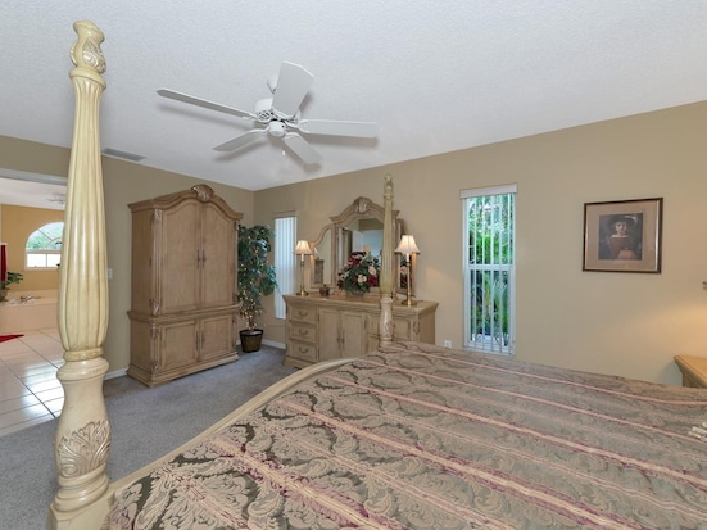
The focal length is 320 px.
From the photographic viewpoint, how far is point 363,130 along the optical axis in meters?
2.06

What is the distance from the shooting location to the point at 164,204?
356cm

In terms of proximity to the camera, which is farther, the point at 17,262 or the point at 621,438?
the point at 17,262

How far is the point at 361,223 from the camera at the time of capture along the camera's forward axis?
13.6 ft

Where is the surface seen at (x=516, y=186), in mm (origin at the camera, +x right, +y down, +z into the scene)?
(1588, -759, 3138)

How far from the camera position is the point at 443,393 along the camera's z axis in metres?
1.51

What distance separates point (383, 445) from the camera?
1.09m

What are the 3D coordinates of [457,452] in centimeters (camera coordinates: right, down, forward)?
(34, 62, 105)

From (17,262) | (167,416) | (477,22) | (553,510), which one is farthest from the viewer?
(17,262)

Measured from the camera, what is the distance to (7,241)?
684 cm

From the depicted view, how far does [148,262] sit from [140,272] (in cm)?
25

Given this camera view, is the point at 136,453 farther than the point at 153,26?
Yes

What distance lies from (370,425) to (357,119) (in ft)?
7.64

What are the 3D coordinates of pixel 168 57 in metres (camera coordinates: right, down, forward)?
(-1.09, -1.23, 1.91)

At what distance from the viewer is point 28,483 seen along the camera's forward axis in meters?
2.00

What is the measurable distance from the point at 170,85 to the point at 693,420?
10.8 ft

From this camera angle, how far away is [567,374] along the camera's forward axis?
1793 mm

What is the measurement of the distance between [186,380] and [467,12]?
411cm

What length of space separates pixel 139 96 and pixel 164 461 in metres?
2.46

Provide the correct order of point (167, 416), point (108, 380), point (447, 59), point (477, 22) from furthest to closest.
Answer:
point (108, 380) > point (167, 416) > point (447, 59) > point (477, 22)

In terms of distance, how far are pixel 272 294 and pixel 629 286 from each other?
14.4 ft

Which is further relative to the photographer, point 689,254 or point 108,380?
point 108,380

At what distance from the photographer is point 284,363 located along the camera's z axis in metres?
4.24
